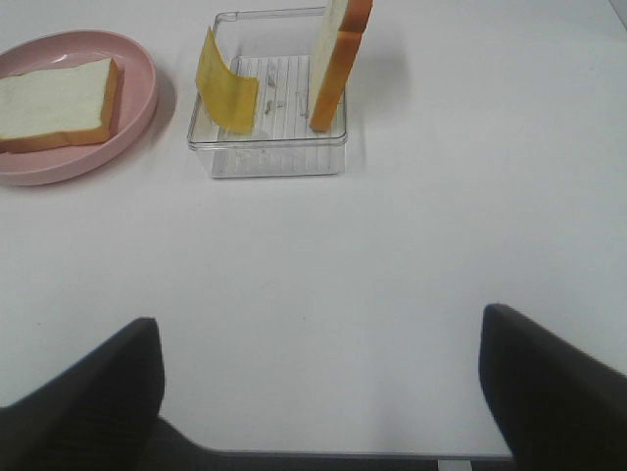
the cheese @ column 227, row 93 lateral side vs the fingertips: left
jaw tips to the cheese @ column 227, row 93 forward along the gripper's pointing direction: 39.8cm
